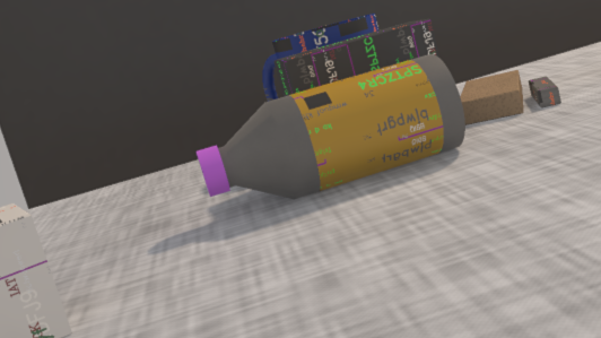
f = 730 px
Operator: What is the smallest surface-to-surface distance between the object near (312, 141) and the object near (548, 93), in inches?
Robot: 3 in.
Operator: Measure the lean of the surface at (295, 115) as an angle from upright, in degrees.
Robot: 43 degrees.
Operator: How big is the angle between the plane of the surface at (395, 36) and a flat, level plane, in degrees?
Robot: 89 degrees.
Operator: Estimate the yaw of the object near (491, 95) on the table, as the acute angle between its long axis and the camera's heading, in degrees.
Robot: 20 degrees.
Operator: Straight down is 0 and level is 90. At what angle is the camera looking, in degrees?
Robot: 79 degrees.
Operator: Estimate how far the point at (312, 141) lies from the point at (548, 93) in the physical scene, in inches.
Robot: 8 in.
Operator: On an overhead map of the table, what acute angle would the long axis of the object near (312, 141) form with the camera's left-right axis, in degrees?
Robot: 11 degrees.
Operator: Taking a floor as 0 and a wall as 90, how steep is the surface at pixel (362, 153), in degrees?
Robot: 69 degrees.
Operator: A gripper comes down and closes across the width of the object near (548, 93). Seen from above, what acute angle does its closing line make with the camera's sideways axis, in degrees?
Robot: 14 degrees.
